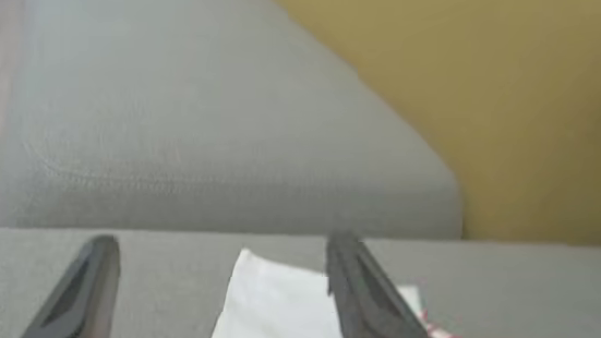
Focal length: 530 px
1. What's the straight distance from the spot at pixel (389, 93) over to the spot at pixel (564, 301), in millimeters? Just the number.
542
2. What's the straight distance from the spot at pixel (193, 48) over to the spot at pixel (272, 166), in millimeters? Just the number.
275
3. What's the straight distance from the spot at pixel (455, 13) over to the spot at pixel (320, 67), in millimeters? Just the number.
206
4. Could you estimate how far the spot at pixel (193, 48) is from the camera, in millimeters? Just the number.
763
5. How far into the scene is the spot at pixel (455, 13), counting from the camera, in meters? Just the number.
0.82
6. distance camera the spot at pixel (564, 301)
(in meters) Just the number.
0.45
